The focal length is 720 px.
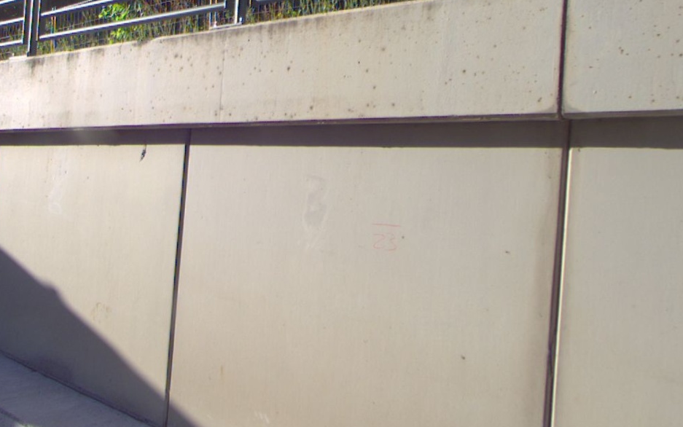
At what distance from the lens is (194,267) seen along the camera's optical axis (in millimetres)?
3840

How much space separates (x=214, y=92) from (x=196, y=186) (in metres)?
0.51

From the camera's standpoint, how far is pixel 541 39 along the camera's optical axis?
111 inches

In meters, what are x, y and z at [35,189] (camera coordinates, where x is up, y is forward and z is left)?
(0.15, 4.69, 2.10)

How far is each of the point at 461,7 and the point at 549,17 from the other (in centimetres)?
35

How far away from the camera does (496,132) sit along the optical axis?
3.02m

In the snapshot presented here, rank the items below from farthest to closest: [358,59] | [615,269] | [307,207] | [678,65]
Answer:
[307,207]
[358,59]
[615,269]
[678,65]

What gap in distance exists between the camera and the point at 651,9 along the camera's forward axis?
2632 millimetres

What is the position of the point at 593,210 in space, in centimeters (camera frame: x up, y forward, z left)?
(1, 283, -91)

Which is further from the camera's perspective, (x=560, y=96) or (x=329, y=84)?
(x=329, y=84)

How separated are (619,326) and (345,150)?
1319 mm

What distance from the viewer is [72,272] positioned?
4.43 m

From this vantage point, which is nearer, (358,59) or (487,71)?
(487,71)

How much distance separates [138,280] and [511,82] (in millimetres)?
2332

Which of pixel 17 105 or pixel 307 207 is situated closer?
pixel 307 207

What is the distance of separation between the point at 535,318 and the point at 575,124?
2.35 ft

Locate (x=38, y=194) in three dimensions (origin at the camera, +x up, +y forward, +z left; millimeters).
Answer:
(119, 4666, 2058)

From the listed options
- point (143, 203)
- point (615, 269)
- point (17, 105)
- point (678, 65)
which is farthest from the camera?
point (17, 105)

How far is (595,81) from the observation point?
2.73 meters

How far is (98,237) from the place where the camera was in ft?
14.1

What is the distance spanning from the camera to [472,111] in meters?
2.96

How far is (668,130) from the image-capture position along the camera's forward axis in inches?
106

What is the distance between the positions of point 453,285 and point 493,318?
205mm
